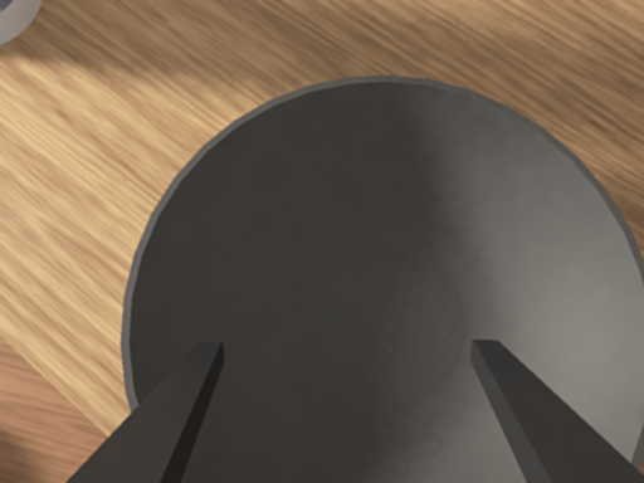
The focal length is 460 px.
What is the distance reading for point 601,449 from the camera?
90mm

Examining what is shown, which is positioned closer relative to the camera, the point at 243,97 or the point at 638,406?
the point at 638,406

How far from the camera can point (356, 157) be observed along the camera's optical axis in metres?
0.203

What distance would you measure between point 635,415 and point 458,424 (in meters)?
0.062

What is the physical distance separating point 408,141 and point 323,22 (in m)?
0.094

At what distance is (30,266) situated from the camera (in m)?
0.215

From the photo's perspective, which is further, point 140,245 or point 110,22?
point 110,22

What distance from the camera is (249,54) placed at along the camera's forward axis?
240 millimetres

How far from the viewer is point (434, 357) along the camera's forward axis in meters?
0.195

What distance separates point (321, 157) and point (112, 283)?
0.366 feet

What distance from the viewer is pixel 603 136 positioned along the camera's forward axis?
223mm

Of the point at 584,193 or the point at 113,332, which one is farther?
the point at 113,332

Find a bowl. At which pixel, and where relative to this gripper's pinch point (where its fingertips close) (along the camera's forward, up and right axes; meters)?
(384, 286), offset (0.071, 0.012, 0.021)

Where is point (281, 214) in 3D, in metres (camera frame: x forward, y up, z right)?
(0.205, 0.012, -0.018)

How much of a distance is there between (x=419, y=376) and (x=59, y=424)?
15.5 centimetres

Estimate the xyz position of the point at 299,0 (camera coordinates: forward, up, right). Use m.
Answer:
(0.248, 0.130, -0.012)

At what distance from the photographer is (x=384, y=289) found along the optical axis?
0.203m

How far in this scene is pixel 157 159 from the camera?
227 mm
